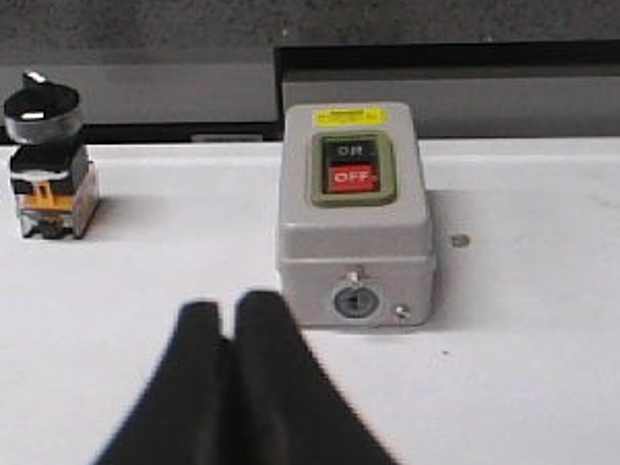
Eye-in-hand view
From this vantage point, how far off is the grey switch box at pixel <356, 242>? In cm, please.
37.6 centimetres
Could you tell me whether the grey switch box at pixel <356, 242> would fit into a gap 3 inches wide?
yes
